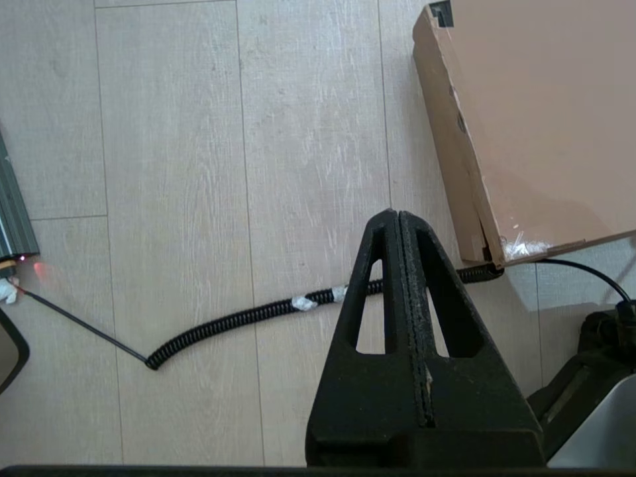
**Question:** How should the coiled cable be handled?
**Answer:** Gently, without yanking or overstretching it

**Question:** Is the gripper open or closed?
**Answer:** Closed

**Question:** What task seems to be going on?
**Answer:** It isn't clear, as the gripper is just held above the floor without grasping anything.

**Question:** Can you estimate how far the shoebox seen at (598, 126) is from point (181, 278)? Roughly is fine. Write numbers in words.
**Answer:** fifty-seven centimetres

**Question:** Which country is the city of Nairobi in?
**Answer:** Kenya

